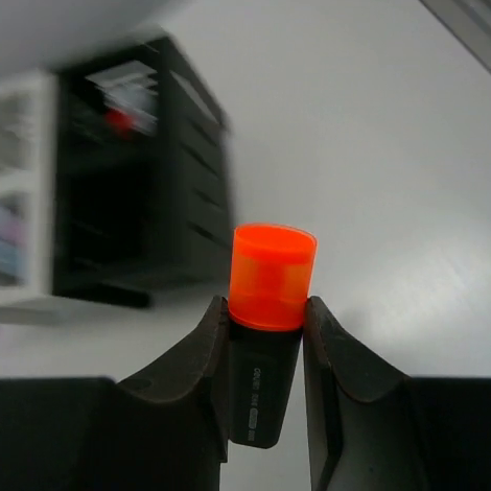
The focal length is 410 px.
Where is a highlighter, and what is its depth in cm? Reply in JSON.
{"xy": [273, 255], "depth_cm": 12.2}
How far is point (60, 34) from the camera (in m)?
0.512
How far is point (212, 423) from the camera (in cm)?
8.0
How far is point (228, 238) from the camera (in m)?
0.347
